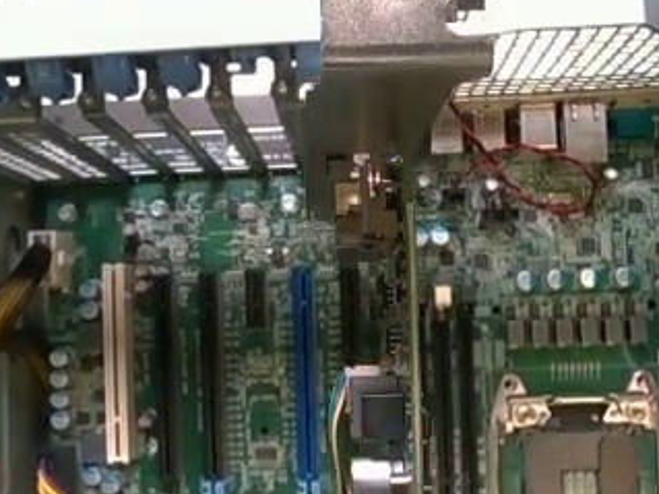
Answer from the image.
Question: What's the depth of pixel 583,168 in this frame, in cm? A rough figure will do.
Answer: 36 cm.

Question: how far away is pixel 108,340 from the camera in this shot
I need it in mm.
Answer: 348 mm.

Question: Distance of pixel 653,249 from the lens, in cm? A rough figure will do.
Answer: 36 cm.

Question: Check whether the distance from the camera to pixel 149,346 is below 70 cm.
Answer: Yep.

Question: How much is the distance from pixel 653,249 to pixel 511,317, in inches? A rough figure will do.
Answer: 3 in.

